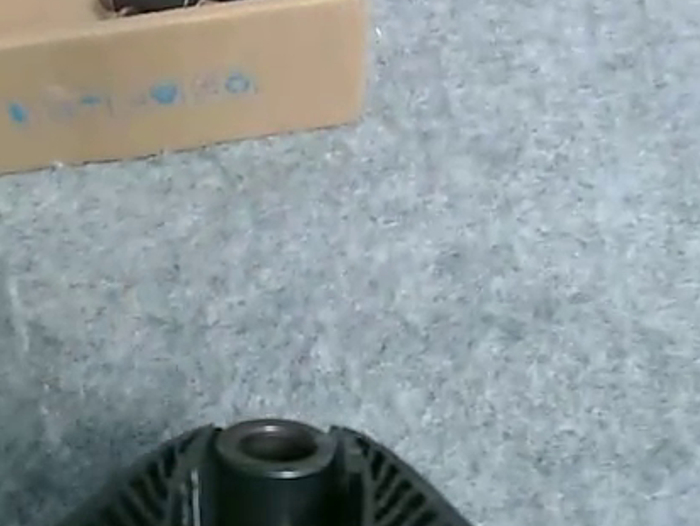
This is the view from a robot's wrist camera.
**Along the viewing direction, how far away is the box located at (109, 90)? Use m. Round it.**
0.22 m

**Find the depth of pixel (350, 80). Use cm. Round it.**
23 cm

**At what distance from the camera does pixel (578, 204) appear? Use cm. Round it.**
23 cm

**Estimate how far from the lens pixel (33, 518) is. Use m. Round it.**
0.18 m

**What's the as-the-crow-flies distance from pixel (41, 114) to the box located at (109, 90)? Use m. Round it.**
0.02 m

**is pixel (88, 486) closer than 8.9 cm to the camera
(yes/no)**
No

